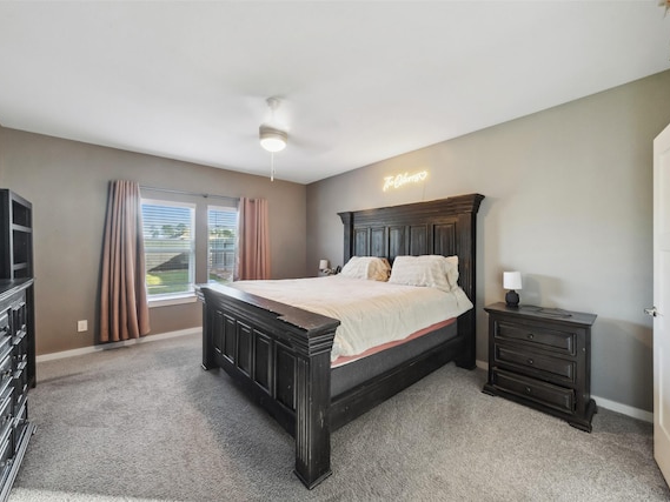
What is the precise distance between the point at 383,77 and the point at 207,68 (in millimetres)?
1318

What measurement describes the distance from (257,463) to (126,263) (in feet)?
10.8

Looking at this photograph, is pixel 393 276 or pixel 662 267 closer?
pixel 662 267

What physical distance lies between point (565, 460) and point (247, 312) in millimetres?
2372

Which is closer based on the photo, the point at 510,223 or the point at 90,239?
the point at 510,223

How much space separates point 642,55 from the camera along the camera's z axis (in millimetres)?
1932

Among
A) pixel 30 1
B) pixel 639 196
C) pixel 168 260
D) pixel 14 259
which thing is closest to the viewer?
pixel 30 1

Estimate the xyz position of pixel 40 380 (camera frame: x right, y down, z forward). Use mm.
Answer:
(-2927, 1290, 2956)

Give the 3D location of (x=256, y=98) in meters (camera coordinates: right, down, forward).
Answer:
(-0.69, -1.35, 2.55)

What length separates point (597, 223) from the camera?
2.40m

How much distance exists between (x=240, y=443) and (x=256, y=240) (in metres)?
3.44

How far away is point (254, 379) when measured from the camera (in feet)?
7.60

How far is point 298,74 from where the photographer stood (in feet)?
7.23

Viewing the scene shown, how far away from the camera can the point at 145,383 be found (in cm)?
287

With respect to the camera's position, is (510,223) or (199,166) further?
(199,166)

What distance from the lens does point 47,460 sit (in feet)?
6.11

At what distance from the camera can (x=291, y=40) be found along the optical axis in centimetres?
186

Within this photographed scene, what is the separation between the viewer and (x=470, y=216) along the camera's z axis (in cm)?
313

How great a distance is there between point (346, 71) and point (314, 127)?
3.36 feet

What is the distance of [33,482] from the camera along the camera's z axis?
1.69 meters

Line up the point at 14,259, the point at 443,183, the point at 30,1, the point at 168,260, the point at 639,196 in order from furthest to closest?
the point at 168,260, the point at 443,183, the point at 14,259, the point at 639,196, the point at 30,1

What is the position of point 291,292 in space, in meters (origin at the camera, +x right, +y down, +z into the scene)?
(-0.42, 0.40, 2.79)

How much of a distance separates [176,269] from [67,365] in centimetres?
164
